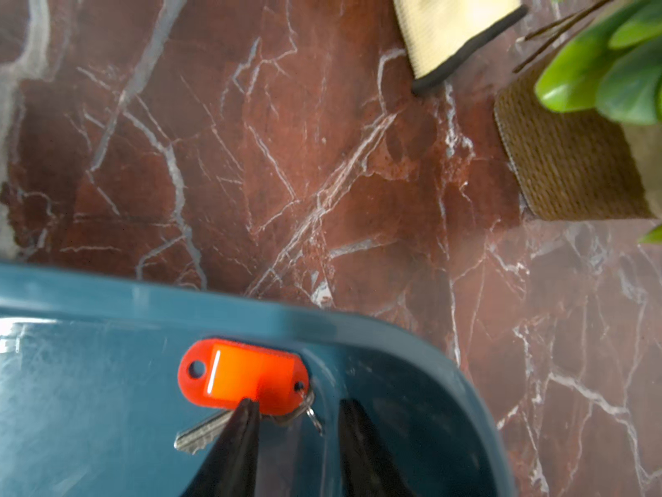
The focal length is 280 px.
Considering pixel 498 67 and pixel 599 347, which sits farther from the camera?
pixel 599 347

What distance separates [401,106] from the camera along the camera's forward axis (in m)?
0.147

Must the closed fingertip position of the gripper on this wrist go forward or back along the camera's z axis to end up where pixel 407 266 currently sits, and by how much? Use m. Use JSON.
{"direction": "forward", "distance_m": 0.050}

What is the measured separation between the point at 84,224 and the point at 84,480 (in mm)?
79

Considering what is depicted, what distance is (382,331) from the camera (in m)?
0.057

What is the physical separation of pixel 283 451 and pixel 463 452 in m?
0.071

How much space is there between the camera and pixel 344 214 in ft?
0.429

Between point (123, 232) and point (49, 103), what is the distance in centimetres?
4.7

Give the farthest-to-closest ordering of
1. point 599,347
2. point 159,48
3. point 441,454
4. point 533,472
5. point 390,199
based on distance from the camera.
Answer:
point 599,347 → point 533,472 → point 390,199 → point 159,48 → point 441,454

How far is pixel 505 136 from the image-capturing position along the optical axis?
6.71 inches

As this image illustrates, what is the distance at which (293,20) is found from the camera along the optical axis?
4.92 inches

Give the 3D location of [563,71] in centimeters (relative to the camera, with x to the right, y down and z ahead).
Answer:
(7.4, -5.4, 10.1)

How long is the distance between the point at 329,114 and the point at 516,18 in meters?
0.103

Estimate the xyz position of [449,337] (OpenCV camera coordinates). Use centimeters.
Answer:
(6.0, 4.3, 15.3)

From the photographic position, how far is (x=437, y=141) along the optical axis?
156 mm

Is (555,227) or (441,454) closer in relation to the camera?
(441,454)

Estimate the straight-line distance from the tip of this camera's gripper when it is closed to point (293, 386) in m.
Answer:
0.015

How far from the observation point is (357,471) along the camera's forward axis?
0.234 ft

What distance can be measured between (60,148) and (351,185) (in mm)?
113

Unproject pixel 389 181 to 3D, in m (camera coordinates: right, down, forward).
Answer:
(0.028, -0.031, 0.142)

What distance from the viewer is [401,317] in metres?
0.141

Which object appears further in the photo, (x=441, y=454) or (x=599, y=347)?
(x=599, y=347)

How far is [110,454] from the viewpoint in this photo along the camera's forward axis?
0.278 ft

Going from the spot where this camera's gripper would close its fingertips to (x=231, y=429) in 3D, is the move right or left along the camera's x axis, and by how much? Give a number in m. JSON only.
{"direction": "left", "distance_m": 0.017}

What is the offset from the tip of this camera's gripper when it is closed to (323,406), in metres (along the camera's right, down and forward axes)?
(0.008, 0.010, 0.022)

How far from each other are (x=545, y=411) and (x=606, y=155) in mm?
134

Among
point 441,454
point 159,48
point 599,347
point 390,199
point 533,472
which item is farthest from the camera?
point 599,347
